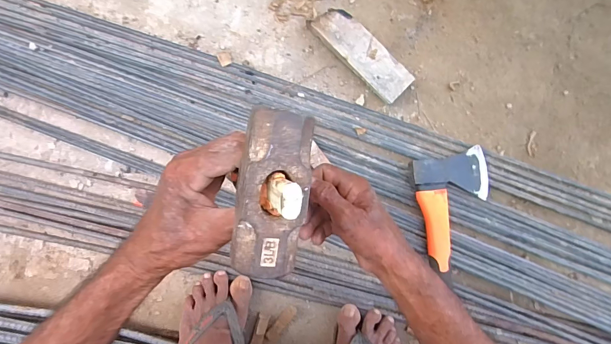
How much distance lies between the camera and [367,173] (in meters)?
0.591

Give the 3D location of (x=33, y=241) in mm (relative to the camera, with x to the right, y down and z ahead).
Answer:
(-453, 115, 599)

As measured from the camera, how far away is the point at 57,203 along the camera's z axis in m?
0.583

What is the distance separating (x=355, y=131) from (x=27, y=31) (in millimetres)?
570

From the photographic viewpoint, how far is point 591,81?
625mm

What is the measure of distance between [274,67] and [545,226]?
0.528m

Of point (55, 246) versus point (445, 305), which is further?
point (55, 246)

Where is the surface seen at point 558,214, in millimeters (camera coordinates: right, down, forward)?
(436, 73, 617)

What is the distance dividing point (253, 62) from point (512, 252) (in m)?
0.553

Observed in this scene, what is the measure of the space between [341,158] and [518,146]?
31.2 cm

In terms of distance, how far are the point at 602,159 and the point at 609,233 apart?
0.423ft

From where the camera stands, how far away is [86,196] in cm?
59.1

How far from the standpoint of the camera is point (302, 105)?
0.596 metres

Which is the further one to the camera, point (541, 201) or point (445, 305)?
point (541, 201)

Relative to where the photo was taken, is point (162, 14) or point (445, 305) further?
point (162, 14)

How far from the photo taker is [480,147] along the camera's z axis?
59.3 cm

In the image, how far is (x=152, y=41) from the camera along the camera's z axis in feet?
1.948

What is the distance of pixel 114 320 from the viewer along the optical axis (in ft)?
0.938

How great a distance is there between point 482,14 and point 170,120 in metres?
0.554

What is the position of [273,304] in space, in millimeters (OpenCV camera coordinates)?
(-53, 219, 603)

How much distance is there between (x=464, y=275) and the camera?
61.3 centimetres
